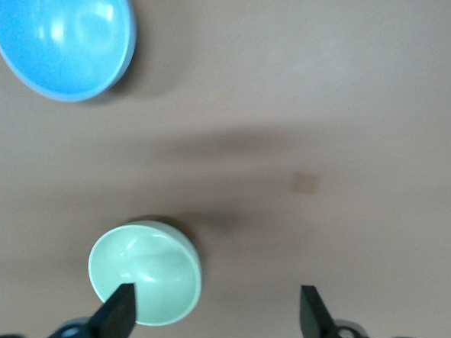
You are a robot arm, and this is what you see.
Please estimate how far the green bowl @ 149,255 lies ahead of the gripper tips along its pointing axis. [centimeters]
19.8 cm

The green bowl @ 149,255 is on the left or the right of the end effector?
left

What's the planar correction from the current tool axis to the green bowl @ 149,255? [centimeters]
10.0 cm to the left; 5.2 cm down

